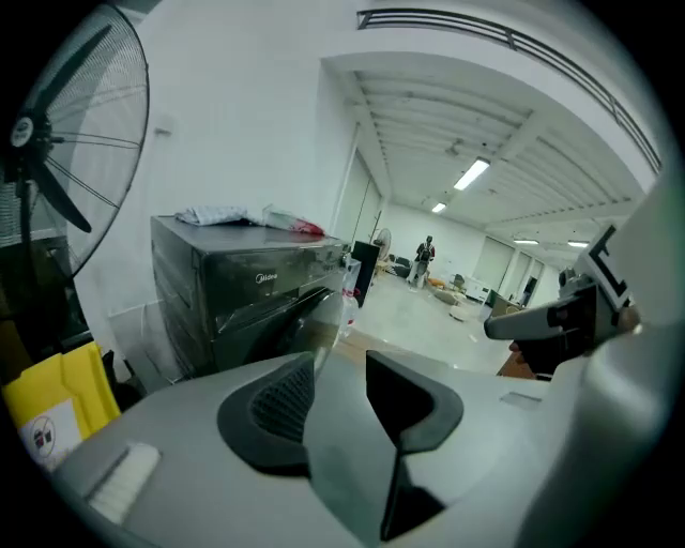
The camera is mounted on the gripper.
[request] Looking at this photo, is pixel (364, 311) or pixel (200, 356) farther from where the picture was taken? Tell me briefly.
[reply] Measured from the camera, the farther of pixel (364, 311) and pixel (200, 356) is pixel (364, 311).
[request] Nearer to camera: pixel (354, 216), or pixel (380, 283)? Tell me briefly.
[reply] Looking at pixel (354, 216) and pixel (380, 283), what sits nearer the lens is pixel (354, 216).
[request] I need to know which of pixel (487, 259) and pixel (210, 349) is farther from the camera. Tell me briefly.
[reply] Of the two, pixel (487, 259) and pixel (210, 349), the farther is pixel (487, 259).
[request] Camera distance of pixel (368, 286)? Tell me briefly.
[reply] The camera is separated from pixel (368, 286) by 7.9 feet.
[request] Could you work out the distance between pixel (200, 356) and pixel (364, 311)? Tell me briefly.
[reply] Going straight from pixel (200, 356) to pixel (364, 311) covers 7.6 feet.
